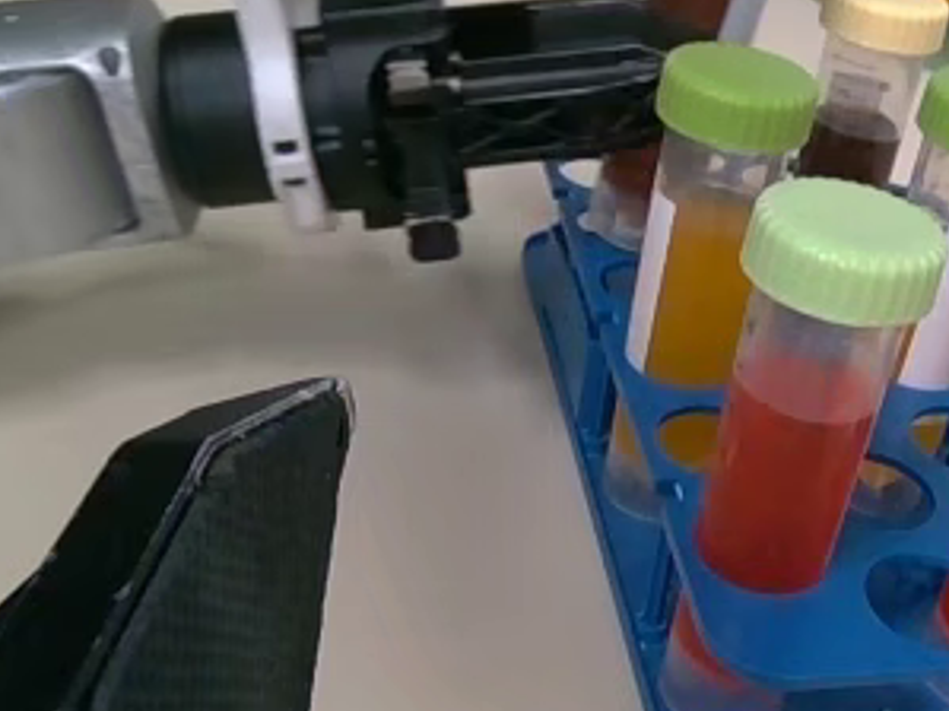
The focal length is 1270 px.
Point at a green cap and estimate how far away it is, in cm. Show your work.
Position in the image: (839, 252)
Edges: (749, 226), (938, 280)
Size in pixels = √((938 − 749)² + (280 − 226)²) = 197 px
Real size ≈ 3.1 cm
Depth = focal length × real size / size in pixels = 1270 × 3.1 / 197 = 20.0 cm
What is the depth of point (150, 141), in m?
0.287
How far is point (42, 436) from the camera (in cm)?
30.2
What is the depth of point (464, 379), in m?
0.355
